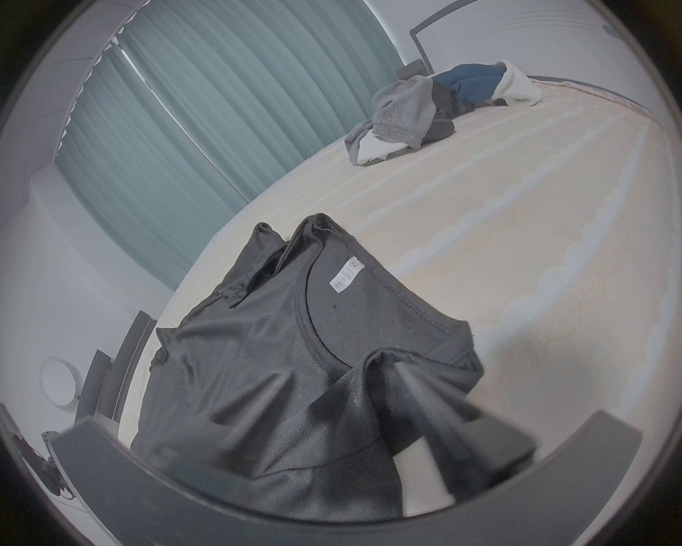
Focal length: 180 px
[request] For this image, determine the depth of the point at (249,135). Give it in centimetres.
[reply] about 110 cm
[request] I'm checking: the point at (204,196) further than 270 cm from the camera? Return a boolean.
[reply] false
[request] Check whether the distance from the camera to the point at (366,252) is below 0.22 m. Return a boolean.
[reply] true
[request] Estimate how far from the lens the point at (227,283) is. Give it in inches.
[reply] about 11 in
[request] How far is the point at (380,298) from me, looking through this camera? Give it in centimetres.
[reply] about 12 cm
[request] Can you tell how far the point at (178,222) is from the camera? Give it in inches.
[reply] about 55 in
